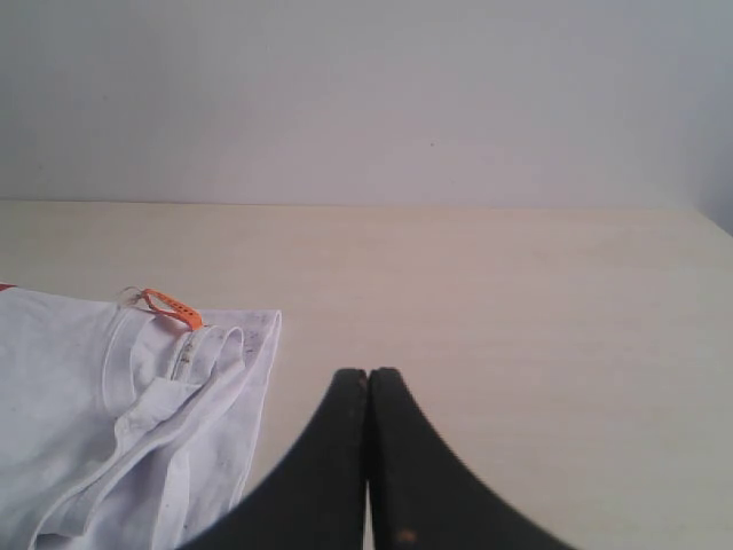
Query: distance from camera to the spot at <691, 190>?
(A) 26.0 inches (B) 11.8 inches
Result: (A)
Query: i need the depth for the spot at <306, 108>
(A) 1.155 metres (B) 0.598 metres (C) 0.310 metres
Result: (B)
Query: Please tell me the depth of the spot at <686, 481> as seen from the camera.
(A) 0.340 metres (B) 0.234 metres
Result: (A)
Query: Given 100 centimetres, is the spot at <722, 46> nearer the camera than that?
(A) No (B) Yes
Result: (B)
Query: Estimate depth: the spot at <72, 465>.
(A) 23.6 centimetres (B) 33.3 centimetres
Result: (B)
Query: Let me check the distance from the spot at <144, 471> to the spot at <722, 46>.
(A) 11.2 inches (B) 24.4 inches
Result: (B)
